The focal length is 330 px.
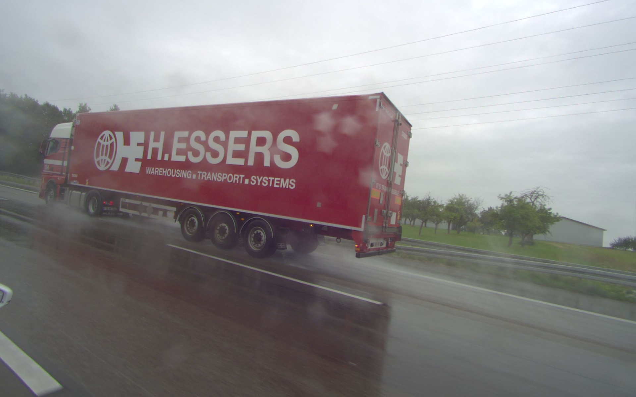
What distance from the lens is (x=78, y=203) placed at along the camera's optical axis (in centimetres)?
1284

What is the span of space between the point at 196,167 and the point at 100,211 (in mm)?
5513

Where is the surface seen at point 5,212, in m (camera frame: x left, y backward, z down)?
(45.86, -47.73, 0.66)

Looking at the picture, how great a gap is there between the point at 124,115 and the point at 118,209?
3.30 meters

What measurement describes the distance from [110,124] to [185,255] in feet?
26.1

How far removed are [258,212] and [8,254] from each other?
4.77 metres

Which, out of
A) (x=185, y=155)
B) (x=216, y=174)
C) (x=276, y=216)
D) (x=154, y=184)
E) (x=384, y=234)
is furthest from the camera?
(x=154, y=184)

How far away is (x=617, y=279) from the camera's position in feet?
33.1

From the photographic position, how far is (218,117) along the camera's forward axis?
9.46 m

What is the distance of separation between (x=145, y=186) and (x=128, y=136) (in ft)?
7.34

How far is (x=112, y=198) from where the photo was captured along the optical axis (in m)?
11.3

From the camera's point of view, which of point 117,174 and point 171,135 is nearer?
point 171,135

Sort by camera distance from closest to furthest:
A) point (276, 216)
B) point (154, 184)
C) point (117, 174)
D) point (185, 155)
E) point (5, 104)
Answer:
point (276, 216) < point (185, 155) < point (154, 184) < point (117, 174) < point (5, 104)

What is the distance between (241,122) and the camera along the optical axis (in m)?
9.00

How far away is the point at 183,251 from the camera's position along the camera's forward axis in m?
7.58

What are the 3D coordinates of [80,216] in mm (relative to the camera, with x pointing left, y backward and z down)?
(8421, -11545, 299)

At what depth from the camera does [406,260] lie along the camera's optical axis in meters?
6.65

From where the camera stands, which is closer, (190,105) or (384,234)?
(384,234)

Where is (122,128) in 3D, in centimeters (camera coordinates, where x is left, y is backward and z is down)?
(721, -1197, -277)

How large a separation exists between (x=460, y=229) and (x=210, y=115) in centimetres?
5327

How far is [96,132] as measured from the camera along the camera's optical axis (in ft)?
42.1

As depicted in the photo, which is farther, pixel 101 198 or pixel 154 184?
pixel 101 198

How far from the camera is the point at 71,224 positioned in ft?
31.7
